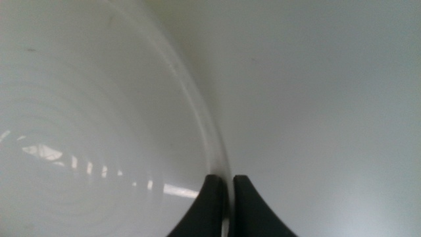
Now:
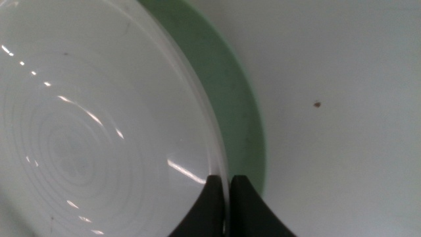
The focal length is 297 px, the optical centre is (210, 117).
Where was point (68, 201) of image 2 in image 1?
out of view
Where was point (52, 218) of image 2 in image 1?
out of view
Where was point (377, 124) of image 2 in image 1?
out of view
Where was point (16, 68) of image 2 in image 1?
out of view
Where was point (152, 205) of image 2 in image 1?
out of view
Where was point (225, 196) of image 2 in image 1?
on the gripper
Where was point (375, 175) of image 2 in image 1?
out of view
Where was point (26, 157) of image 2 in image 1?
out of view
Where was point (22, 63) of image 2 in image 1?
out of view
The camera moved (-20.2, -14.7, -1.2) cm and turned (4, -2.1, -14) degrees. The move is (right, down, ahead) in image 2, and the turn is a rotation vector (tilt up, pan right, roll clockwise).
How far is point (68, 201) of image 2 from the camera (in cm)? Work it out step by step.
Match in image 1: out of view, so can't triangulate
Estimated depth: about 19.9 cm
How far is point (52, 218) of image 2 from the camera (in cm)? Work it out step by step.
Match in image 1: out of view, so can't triangulate
Estimated depth: about 20.3 cm
